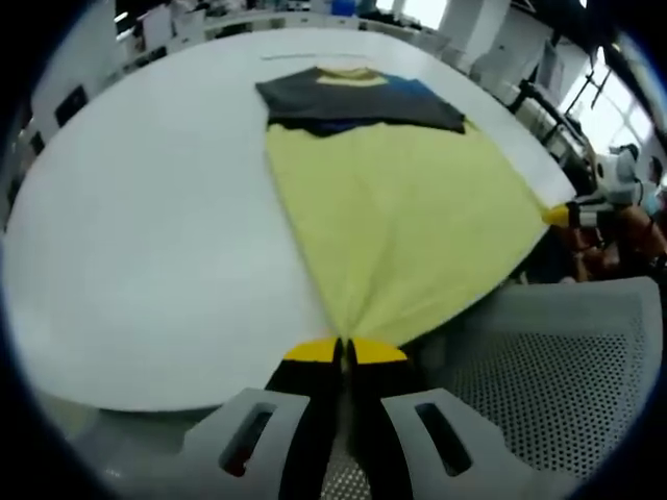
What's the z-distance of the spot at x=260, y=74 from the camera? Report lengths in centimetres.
28.9 centimetres.
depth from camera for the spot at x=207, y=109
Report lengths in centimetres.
22.3 centimetres.
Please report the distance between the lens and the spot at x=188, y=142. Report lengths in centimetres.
18.9 centimetres.
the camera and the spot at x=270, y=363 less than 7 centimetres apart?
No.
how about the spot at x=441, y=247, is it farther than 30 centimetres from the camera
No.
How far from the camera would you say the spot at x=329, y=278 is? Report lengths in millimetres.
142 millimetres.
